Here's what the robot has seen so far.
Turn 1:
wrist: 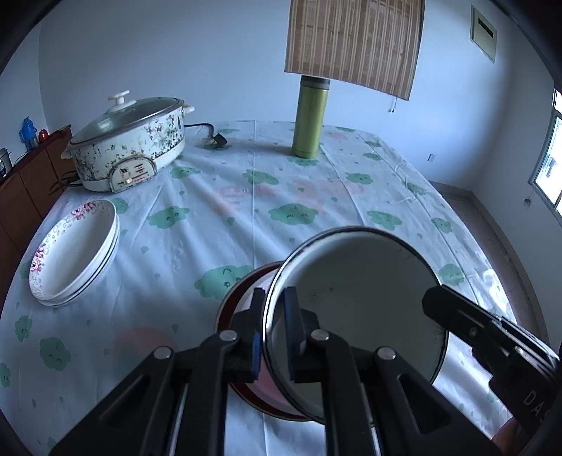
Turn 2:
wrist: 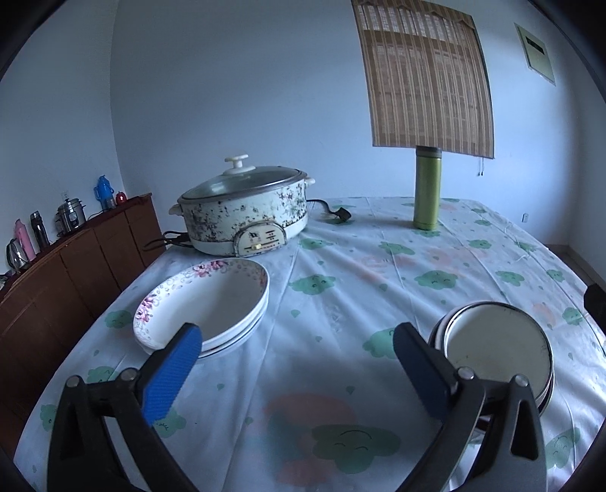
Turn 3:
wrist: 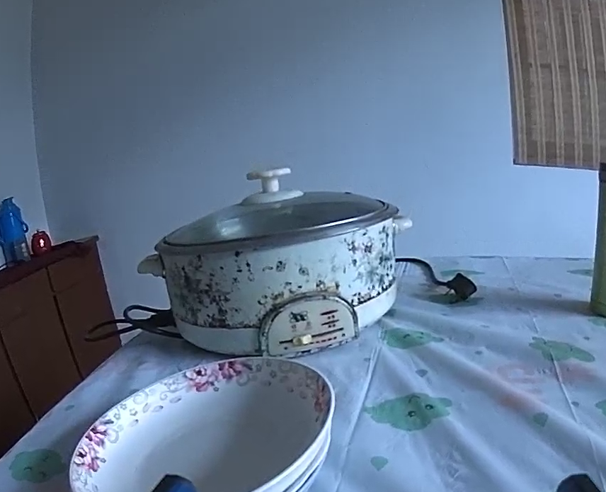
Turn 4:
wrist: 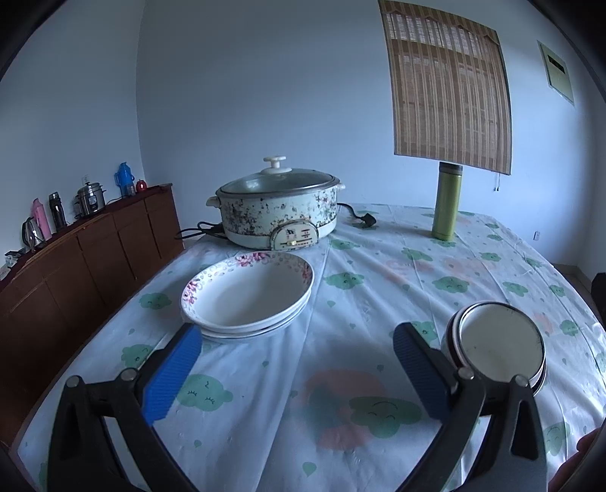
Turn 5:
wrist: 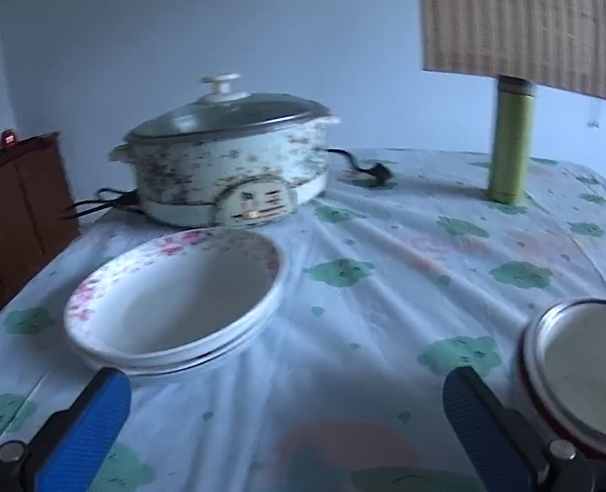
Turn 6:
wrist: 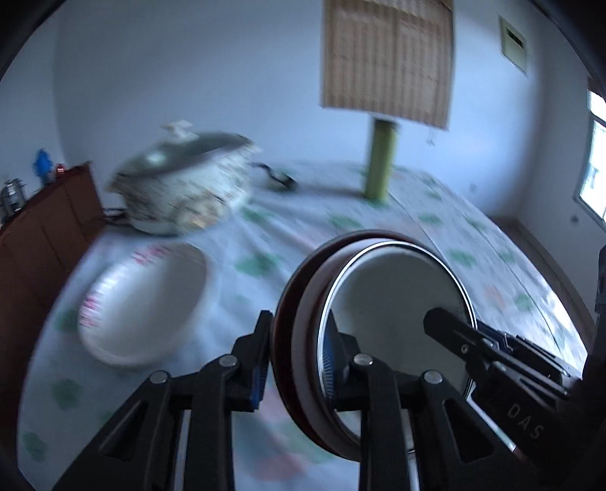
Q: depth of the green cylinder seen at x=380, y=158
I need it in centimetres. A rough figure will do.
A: I'd say 43 cm.
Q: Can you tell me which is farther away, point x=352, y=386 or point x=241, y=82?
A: The more distant is point x=241, y=82.
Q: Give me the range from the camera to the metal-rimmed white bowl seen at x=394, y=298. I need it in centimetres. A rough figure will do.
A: 14 cm from the camera.
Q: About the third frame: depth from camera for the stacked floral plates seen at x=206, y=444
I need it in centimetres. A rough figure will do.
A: Maybe 28 cm.
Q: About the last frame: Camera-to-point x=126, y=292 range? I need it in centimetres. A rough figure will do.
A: About 24 cm from the camera.
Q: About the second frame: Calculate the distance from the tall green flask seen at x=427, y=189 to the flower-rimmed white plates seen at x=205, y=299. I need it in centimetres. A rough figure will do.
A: roughly 47 cm
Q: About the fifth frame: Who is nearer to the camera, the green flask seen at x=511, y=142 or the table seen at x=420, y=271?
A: That would be the table.
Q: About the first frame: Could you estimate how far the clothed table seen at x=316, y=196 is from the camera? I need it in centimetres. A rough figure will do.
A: The camera is 35 cm from the clothed table seen at x=316, y=196.
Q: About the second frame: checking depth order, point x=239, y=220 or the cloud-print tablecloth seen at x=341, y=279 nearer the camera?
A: The cloud-print tablecloth seen at x=341, y=279, I think.
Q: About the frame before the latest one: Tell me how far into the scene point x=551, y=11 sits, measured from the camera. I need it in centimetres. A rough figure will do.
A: That's 134 cm.
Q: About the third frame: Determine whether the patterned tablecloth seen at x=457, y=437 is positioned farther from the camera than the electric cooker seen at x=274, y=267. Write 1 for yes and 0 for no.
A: 0
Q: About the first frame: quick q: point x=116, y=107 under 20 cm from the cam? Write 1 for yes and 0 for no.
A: 0
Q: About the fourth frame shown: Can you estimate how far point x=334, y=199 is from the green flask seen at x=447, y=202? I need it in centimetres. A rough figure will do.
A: Best guess: 27 cm.
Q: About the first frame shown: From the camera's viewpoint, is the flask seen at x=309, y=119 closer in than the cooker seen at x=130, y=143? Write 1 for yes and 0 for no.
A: 0
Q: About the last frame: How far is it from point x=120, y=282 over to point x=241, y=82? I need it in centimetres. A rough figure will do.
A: ~167 cm
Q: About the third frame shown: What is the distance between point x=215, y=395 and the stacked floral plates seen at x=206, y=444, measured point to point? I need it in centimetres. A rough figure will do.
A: About 4 cm.
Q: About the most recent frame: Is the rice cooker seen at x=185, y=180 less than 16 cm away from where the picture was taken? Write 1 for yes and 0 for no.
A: 0
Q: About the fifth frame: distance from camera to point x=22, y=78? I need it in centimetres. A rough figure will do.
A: 181 cm from the camera.
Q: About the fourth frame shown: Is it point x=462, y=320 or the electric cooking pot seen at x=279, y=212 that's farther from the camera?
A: It would be the electric cooking pot seen at x=279, y=212.
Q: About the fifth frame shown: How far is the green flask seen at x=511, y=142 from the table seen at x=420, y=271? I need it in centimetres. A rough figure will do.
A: Somewhere around 28 cm.
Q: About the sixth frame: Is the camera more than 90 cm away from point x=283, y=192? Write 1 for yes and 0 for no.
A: 0
